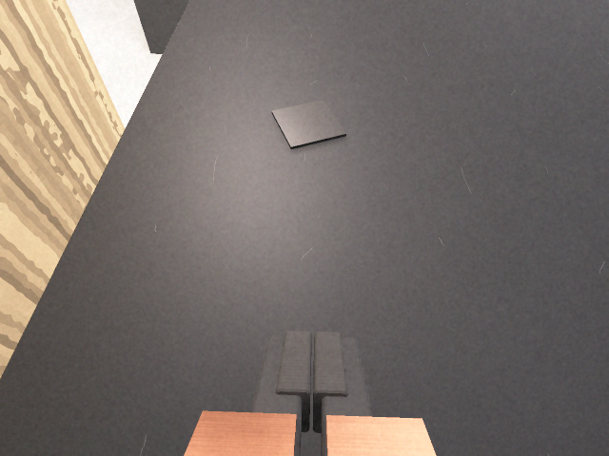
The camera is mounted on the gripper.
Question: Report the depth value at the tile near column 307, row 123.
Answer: approximately 35.9 cm

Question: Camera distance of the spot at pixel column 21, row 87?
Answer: approximately 64.0 cm

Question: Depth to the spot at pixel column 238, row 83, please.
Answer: approximately 40.1 cm

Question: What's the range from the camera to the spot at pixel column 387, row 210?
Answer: approximately 30.2 cm

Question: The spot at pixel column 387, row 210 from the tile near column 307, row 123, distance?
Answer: approximately 12.5 cm

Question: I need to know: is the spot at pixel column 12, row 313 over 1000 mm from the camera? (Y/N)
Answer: N

